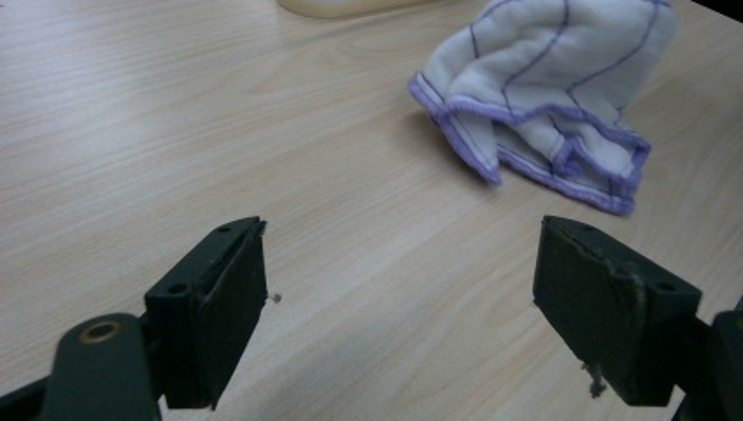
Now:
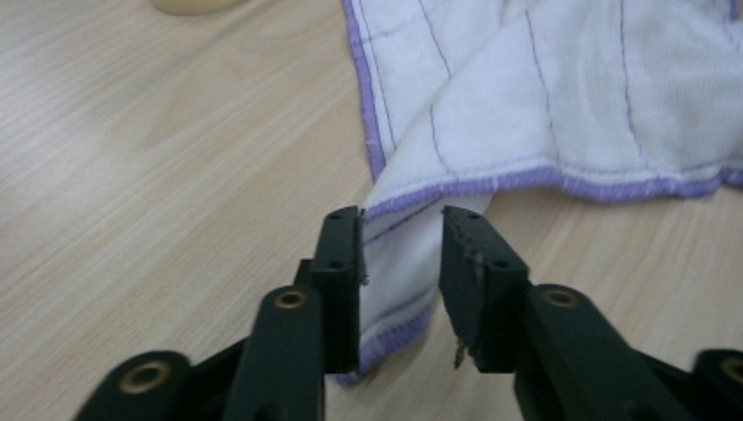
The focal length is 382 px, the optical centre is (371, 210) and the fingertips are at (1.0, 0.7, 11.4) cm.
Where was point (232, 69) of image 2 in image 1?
[327, 60]
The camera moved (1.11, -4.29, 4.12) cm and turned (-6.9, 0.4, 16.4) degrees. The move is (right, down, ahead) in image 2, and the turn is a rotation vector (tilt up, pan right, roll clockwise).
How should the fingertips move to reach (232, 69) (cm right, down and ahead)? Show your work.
Match in image 1: (327, 60)
Lens distortion: small
With the camera's turn undone = (327, 60) rotated by (6.9, -0.4, -16.4) degrees = (272, 25)
Disparity in y = 25 - 69 = -44 px
Pixels from centre = 25 - 210 = -185 px
Depth = (focal length * move down - pixels from centre * move ahead) / disparity = (382 * (-4.29) - (-185) * 4.12) / (-44) = (-1638.78 - (-762.2)) / (-44) = -876.58 / (-44) = 19.9 cm
Right of the camera: about -7.4 cm
Down from the camera: about -7.5 cm
Offset = (right, down, depth) - fingertips = (-7.4, -7.5, 19.9) - (1.0, 0.7, 11.4) = (-8.4, -8.2, 8.5) cm
Between the fingers? no
